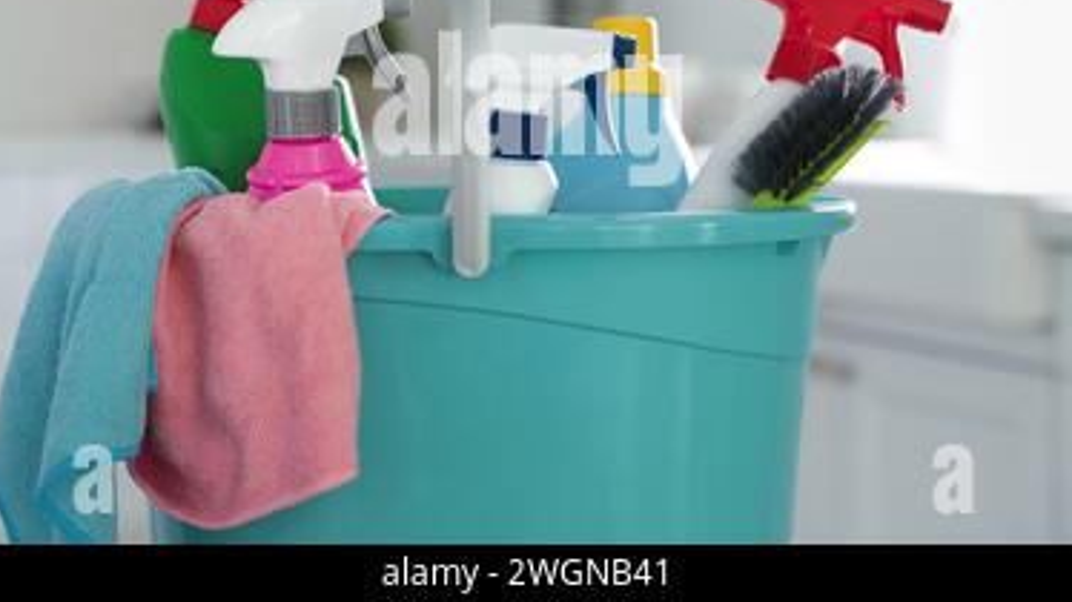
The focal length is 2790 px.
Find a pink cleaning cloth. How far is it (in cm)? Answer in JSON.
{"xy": [256, 356], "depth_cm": 116.1}
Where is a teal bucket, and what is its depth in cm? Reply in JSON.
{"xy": [574, 379], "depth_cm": 119.4}
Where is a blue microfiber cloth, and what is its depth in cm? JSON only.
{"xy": [84, 362], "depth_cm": 115.2}
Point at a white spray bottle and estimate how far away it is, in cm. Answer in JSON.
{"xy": [310, 75], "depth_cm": 121.0}
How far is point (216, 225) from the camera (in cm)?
117.3
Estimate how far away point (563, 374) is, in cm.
119.4
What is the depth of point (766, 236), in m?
1.21
